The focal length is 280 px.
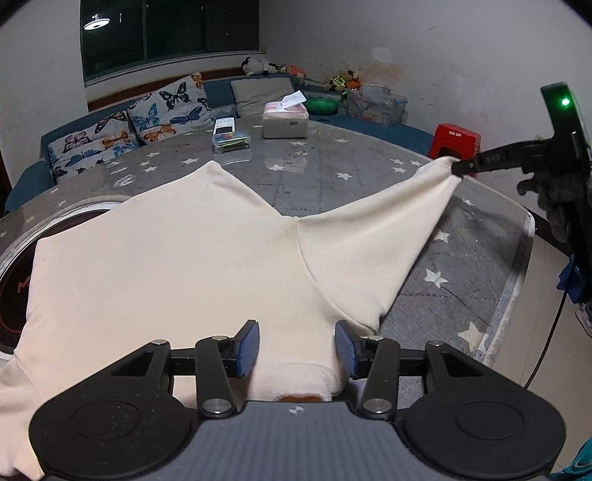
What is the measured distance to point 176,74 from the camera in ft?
6.460

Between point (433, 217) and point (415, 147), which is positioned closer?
point (433, 217)

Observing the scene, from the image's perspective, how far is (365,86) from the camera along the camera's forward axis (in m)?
1.778

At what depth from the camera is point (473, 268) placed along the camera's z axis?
0.222 meters

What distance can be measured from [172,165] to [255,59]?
236.4 centimetres

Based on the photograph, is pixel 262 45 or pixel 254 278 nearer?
pixel 254 278

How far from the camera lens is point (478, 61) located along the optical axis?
1196mm

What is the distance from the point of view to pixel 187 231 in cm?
25.0

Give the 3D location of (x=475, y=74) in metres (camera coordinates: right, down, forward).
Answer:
(1.229, -1.277, 1.270)

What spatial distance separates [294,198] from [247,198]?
54 millimetres

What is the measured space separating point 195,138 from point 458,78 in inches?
75.05

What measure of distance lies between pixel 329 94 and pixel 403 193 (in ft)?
7.492

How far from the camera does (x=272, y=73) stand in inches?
84.77

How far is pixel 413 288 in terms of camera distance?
8.00 inches

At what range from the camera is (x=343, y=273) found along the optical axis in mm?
202

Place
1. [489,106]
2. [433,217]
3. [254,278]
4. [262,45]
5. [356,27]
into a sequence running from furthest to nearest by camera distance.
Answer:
[262,45], [356,27], [489,106], [433,217], [254,278]

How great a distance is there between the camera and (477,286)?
0.204m

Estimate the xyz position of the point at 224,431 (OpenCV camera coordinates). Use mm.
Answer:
(-16, 38, 50)

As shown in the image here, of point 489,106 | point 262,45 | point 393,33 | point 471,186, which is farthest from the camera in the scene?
point 262,45

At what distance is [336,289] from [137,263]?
6.88 inches

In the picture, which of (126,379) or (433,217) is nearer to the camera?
(126,379)

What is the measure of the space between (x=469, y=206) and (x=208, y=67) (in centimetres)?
283.4

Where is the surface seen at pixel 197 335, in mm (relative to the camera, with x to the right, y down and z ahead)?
(-65, 50, 164)
